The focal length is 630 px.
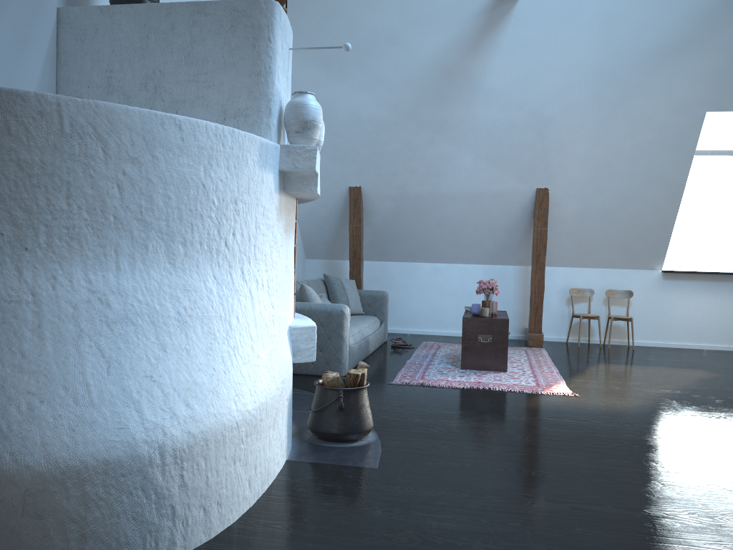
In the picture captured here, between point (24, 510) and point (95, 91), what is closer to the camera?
point (24, 510)

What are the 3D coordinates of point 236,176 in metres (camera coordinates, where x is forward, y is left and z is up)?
(2.81, 0.57, 0.44)

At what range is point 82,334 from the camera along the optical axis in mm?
2177

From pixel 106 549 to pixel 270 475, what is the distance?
97cm

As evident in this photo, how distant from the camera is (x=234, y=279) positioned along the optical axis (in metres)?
2.78

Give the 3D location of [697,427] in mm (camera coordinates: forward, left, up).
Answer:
(4096, -2136, -982)

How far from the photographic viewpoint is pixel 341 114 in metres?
7.11

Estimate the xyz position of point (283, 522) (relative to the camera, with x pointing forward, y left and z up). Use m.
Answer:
(2.48, 0.32, -0.97)

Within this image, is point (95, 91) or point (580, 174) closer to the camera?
point (95, 91)

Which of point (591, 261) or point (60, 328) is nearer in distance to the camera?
point (60, 328)

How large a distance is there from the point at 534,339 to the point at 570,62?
3.13 metres

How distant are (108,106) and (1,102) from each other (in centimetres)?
34

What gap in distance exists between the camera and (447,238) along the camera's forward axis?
8054 millimetres

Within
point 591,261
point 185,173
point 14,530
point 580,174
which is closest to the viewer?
point 14,530

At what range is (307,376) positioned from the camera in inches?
212

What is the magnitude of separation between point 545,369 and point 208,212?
4.23m

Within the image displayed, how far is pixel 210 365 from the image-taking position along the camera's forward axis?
2459mm

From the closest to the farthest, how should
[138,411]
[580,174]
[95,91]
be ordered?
[138,411] < [95,91] < [580,174]

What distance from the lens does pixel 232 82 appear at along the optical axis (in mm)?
3180

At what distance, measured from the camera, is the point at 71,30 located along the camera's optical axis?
10.9 feet

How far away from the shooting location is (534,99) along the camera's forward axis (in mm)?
6627

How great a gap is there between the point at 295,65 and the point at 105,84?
376cm

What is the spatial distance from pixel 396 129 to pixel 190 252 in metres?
4.90
